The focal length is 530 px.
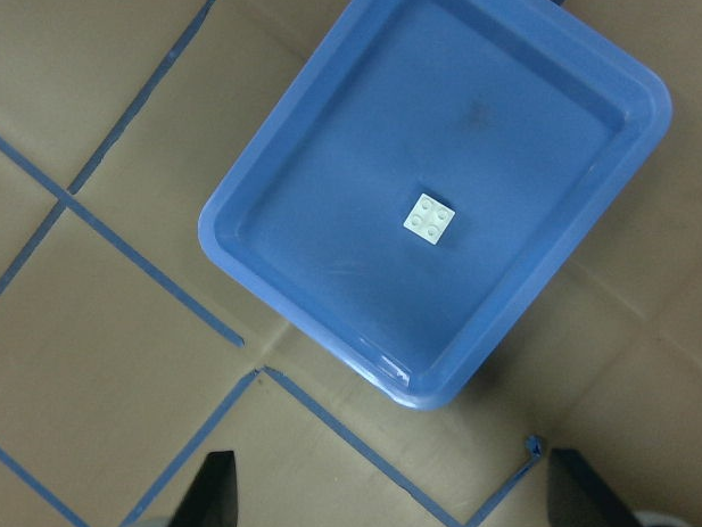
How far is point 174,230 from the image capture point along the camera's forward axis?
483 mm

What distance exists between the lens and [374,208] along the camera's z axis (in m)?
0.462

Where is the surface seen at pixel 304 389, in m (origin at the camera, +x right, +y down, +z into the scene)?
(-0.042, 0.114, 0.476)

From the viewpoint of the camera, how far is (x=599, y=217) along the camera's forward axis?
44.4 centimetres

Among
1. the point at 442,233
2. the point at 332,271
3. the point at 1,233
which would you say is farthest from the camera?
the point at 1,233

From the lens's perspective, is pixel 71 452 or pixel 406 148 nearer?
pixel 406 148

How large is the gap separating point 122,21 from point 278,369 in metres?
0.346

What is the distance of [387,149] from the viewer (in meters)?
0.459

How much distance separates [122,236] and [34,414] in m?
0.194

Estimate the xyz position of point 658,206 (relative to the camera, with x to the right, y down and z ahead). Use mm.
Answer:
(256, -47, 438)

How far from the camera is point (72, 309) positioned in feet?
1.626

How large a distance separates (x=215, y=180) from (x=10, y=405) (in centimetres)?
29.6

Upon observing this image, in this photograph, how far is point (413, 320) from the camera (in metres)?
0.462

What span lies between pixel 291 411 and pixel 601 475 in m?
0.275

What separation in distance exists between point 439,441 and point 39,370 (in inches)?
14.98

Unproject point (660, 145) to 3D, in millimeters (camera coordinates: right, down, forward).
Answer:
(257, -98, 436)

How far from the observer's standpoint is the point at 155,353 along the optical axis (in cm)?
48.9

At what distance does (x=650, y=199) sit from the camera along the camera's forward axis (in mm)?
439

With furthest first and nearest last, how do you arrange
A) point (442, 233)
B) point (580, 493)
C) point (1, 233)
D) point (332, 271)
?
point (1, 233)
point (332, 271)
point (442, 233)
point (580, 493)

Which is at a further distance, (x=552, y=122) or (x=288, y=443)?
(x=288, y=443)

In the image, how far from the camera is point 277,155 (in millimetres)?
458

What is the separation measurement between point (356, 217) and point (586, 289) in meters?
0.206

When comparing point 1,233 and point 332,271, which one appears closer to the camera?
point 332,271
